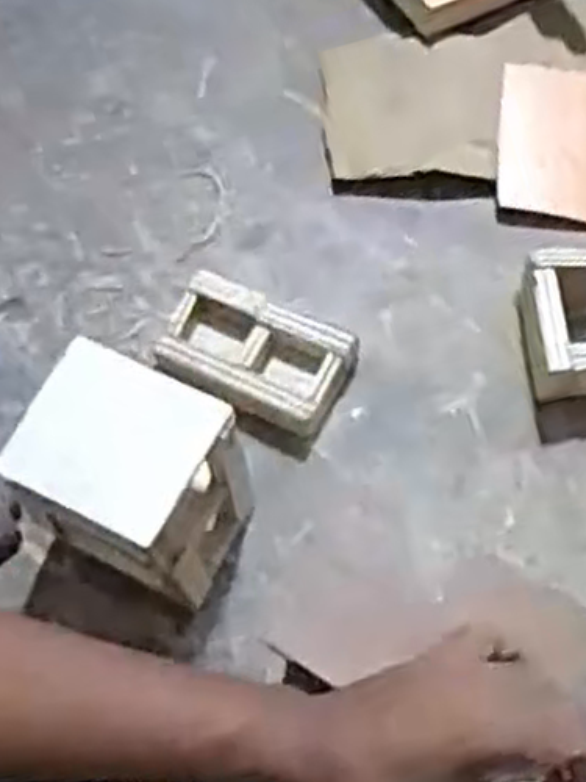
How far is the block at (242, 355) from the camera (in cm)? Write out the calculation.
Endpoints: (169, 316), (340, 395)
Real span ~ 11.8 cm
Apparent span = sqrt((340 - 169)**2 + (395 - 316)**2) = 188 px
Focal length ~ 1160 px
Distance from the camera = focal length * real span / apparent span = 1160 * 11.8 / 188 = 72.8 cm
